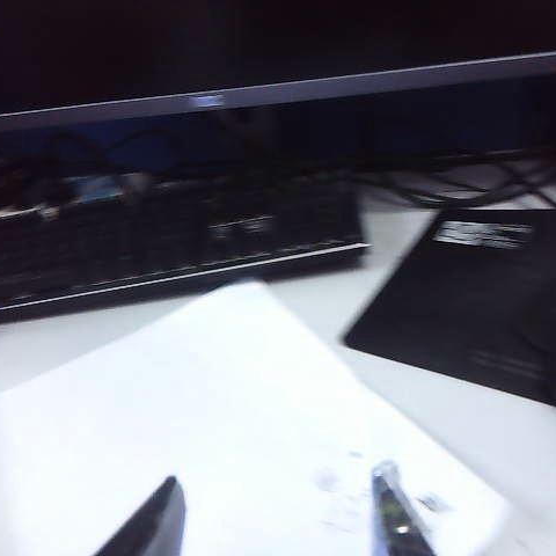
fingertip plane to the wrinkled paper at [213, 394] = 20 centimetres
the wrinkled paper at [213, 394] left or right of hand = left
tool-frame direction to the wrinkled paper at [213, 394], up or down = down
